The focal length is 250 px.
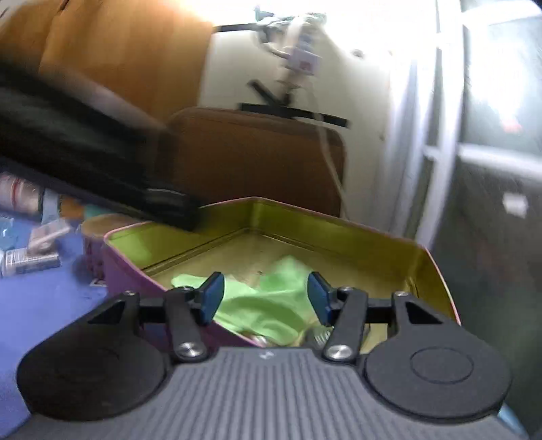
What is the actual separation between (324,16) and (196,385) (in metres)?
0.60

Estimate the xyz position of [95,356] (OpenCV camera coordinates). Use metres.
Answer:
(-0.043, 0.035, 0.046)

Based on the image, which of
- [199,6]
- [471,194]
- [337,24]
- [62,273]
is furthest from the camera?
[337,24]

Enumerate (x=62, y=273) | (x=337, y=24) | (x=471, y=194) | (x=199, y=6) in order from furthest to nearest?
(x=337, y=24) → (x=199, y=6) → (x=471, y=194) → (x=62, y=273)

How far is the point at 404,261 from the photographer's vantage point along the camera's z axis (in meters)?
0.34

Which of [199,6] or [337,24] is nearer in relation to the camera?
[199,6]

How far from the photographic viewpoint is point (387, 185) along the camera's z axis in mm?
498

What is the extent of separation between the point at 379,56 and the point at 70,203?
72.8 cm

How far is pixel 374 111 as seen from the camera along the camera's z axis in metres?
0.48

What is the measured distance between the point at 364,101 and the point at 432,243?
0.32m

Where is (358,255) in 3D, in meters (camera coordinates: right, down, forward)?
(0.144, 0.058, 0.372)

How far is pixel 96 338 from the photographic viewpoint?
5.3 cm

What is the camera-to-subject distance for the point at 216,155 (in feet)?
1.41

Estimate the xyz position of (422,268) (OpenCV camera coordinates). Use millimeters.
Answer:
(218, 71, 296)

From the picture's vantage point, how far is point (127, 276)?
6.07 inches

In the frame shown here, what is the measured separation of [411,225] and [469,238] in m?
0.18

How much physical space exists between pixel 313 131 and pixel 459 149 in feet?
0.89

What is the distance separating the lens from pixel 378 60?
448mm

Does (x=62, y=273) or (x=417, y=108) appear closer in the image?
(x=62, y=273)

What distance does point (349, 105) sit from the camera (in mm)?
470

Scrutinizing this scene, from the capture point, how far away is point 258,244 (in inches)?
15.93

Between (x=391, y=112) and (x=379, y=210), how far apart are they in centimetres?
22.5

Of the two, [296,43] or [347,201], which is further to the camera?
[347,201]
